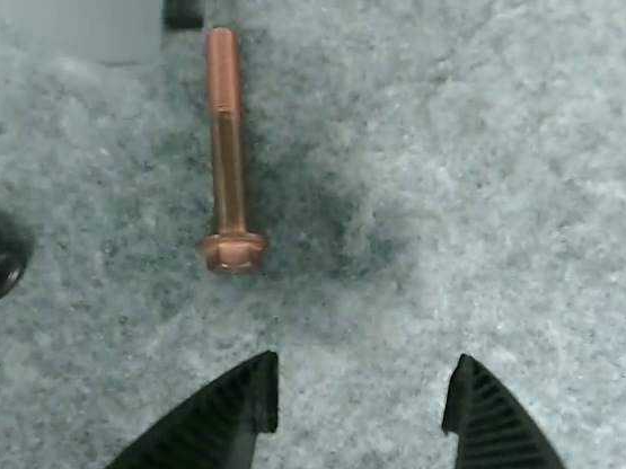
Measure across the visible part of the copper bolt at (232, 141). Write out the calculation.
True span ≈ 7.3 cm
Edge pixels: (232, 31), (232, 272)
Span in the image = 272 - 31 = 241 px
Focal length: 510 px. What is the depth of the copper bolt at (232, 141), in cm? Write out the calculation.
Distance from the camera = focal length · true span / span in the image = 510 · 7.3 / 241 = 15.4 cm
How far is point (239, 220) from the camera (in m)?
0.145
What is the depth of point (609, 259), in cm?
16.4
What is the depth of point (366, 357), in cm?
15.6
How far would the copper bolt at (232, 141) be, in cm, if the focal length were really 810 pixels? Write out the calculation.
Distance from the camera = focal length · true span / span in the image = 810 · 7.3 / 241 = 24.5 cm
